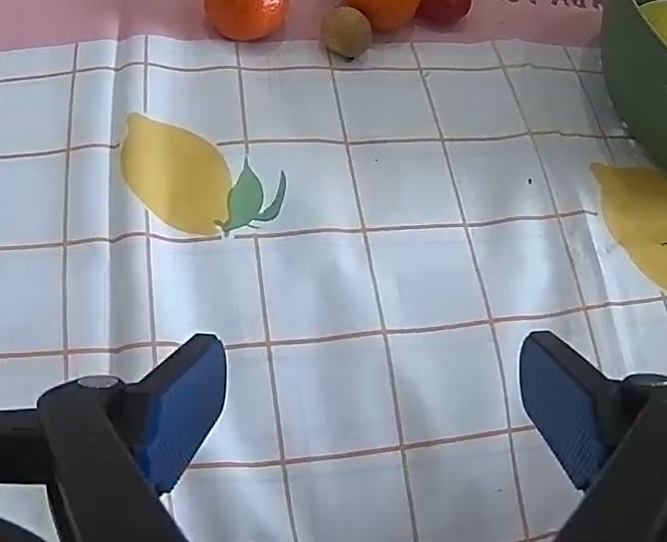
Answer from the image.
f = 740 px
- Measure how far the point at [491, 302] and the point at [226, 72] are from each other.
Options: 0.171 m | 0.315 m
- 0.171 m
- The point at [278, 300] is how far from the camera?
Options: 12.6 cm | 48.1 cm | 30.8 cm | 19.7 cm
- 30.8 cm
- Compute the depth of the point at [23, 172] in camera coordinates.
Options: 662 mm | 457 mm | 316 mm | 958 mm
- 316 mm
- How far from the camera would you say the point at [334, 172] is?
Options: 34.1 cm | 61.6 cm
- 34.1 cm
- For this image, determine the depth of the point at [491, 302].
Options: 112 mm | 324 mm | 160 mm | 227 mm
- 324 mm
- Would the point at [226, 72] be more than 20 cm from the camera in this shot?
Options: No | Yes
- Yes
